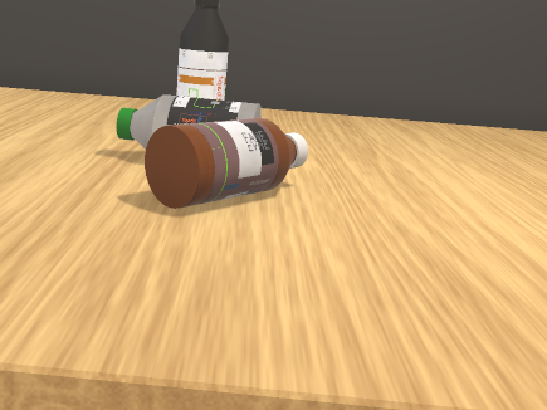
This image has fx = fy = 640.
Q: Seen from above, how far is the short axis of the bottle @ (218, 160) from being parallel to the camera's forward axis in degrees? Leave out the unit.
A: 49
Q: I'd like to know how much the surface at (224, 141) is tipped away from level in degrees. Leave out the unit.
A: 46
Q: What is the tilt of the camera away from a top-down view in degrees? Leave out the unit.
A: 74
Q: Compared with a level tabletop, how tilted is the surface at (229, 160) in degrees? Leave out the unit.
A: 74
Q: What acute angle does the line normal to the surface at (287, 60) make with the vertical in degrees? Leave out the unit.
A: 90
